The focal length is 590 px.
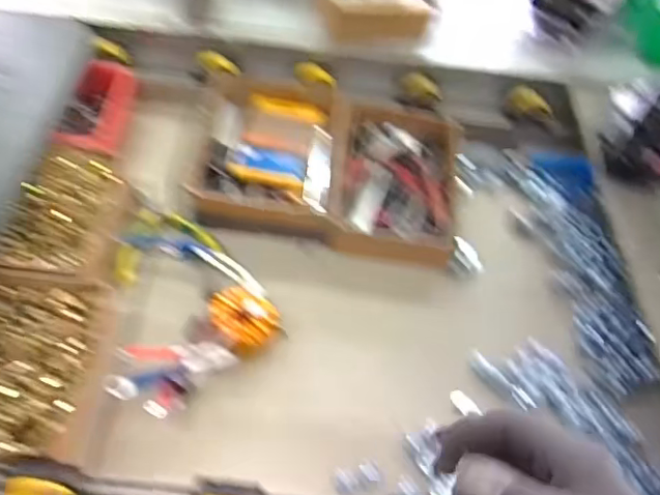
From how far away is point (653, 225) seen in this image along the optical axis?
2.016 ft

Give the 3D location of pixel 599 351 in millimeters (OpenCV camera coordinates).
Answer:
(270, 105, 611)

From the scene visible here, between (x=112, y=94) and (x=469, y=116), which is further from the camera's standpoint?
(x=469, y=116)

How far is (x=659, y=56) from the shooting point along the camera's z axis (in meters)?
0.897

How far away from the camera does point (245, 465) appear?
507 millimetres

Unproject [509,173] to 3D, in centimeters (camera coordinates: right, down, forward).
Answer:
(22.6, -9.4, 76.3)

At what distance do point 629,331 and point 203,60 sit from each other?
0.590 meters

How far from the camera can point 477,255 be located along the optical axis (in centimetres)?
68.3

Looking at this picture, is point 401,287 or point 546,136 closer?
point 401,287

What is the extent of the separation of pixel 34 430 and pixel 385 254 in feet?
1.260

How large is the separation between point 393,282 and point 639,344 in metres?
0.254

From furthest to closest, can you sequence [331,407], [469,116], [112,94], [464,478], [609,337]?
1. [469,116]
2. [112,94]
3. [609,337]
4. [331,407]
5. [464,478]

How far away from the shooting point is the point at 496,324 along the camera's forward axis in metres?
0.623

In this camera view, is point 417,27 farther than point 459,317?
Yes

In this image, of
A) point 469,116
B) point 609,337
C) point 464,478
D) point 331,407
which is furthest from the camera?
point 469,116

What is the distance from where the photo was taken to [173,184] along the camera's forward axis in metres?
0.681

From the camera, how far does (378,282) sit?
2.141 feet

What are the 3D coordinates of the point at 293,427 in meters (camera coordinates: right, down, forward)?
(-0.033, 0.164, 0.539)

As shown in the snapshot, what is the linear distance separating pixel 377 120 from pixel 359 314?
0.271 m

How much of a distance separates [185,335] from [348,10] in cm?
46.5

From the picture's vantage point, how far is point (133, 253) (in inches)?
24.29

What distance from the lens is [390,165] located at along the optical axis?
722mm

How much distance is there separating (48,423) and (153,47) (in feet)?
1.597
